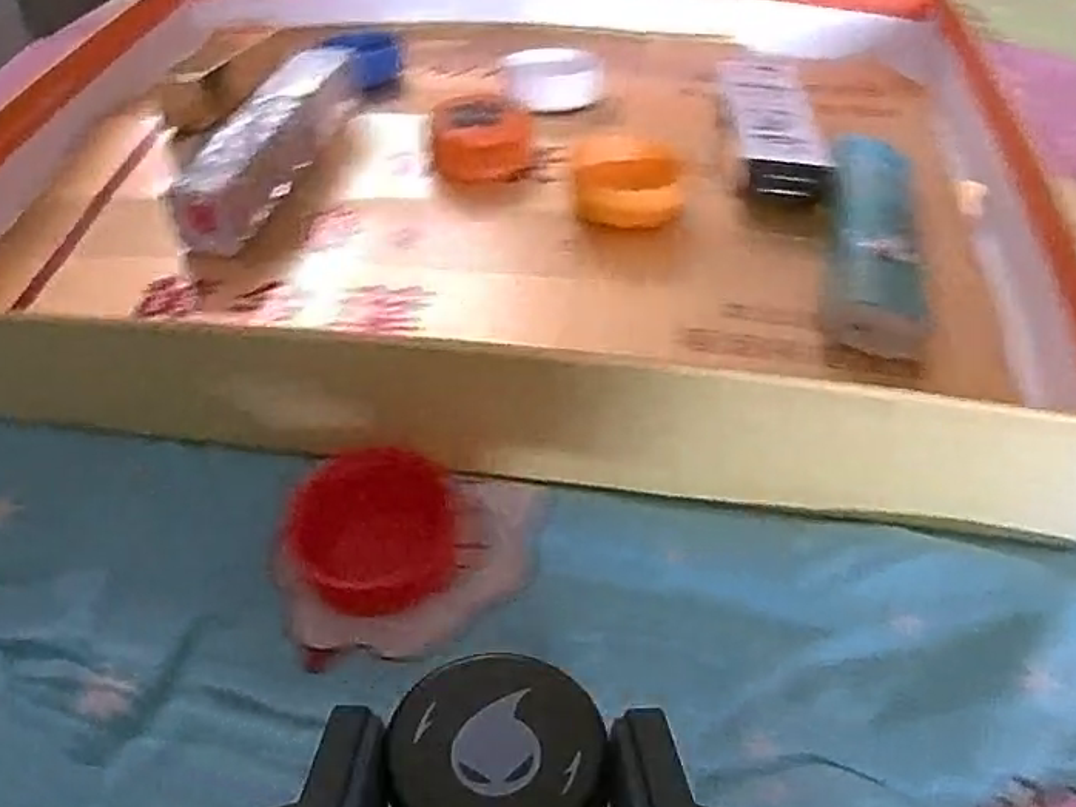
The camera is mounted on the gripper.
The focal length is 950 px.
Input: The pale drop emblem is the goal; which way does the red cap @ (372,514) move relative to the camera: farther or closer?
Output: closer
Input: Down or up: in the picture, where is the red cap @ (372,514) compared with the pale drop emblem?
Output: up
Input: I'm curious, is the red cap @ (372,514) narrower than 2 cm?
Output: no
